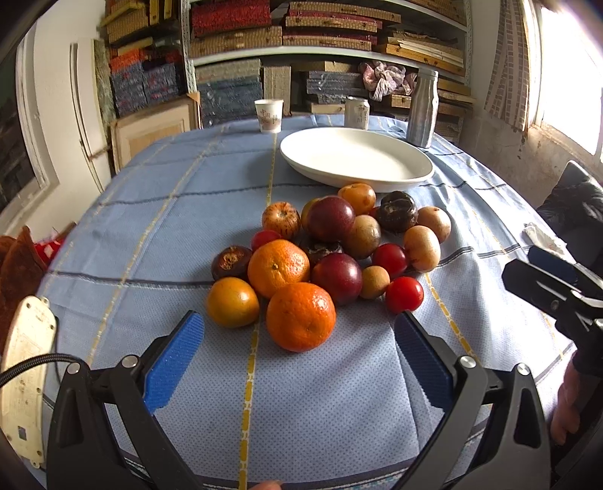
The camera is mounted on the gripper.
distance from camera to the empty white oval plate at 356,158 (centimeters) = 38
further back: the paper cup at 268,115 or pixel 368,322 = paper cup at 268,115
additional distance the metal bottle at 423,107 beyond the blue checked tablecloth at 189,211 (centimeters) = 15
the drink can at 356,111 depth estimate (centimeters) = 50
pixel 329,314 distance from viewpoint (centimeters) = 13
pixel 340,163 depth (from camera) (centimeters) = 36
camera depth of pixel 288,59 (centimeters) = 110
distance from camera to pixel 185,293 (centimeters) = 18
